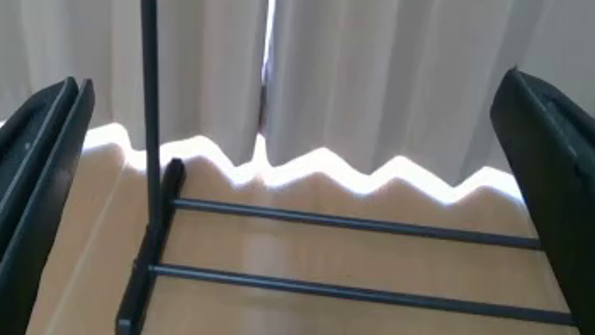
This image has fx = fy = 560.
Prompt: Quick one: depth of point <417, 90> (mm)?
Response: Depth: 1083 mm.

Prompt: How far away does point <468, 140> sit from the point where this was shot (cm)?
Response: Roughly 111 cm from the viewpoint.

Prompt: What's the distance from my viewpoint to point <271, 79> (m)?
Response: 1.07 m or so.

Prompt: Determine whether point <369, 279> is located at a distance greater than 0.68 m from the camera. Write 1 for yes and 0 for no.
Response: 1

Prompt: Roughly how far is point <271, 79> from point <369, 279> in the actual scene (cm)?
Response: Around 41 cm, point to point.

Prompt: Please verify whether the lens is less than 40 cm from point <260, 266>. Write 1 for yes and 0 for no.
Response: 0

